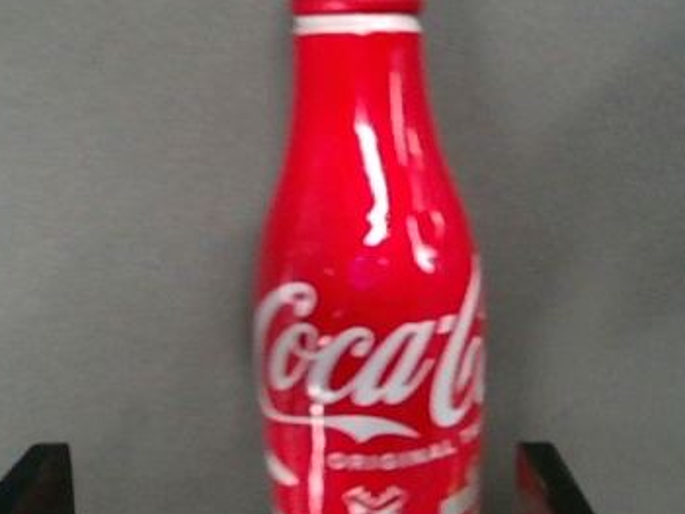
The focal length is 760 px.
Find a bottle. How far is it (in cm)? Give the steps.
Position in the image: (369, 299)
Edges: (256, 294), (481, 294)
Size in pixels = 481 − 256 = 225 px
Physical size ≈ 4.6 cm
Depth = focal length × physical size ÷ size in pixels = 760 × 4.6 ÷ 225 = 15.5 cm
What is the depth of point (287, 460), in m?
0.157
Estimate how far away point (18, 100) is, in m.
0.189
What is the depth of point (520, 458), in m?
0.134
